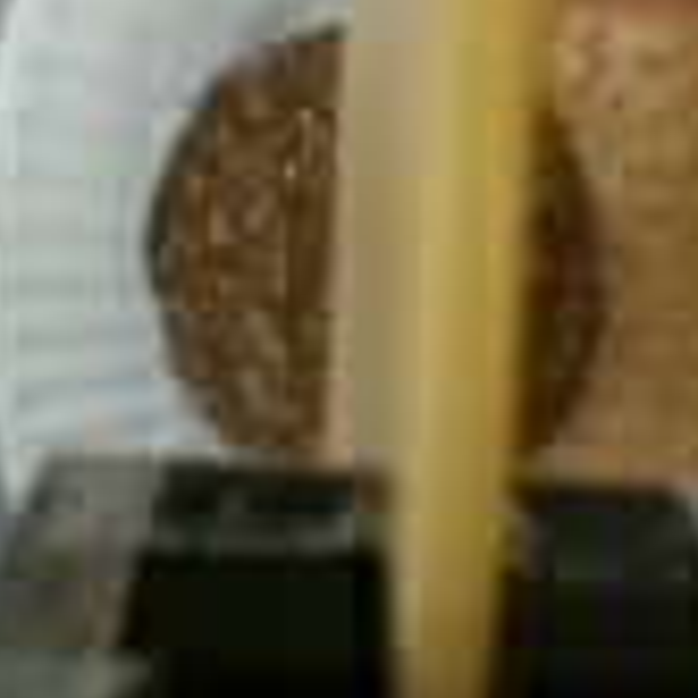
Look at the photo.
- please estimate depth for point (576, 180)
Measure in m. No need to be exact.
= 0.18
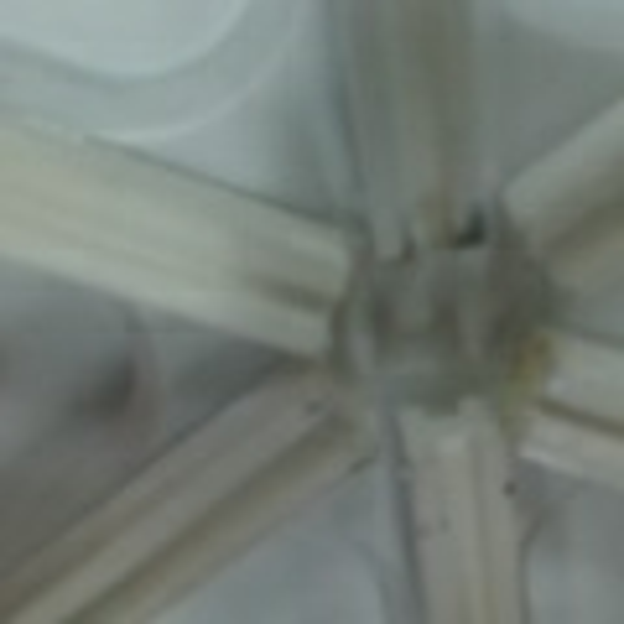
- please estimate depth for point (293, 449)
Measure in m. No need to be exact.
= 0.07
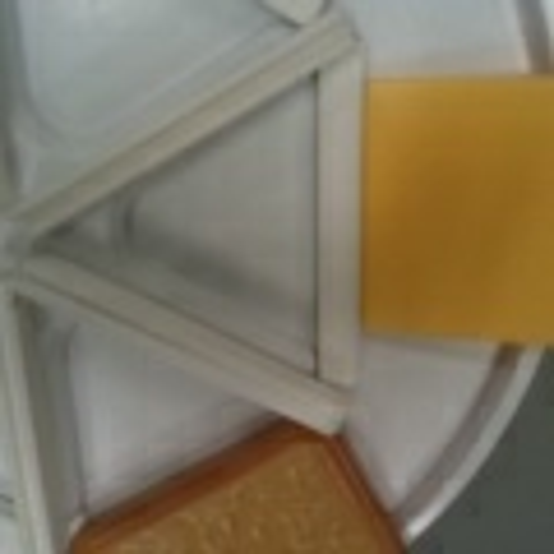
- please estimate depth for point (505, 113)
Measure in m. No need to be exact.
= 0.16
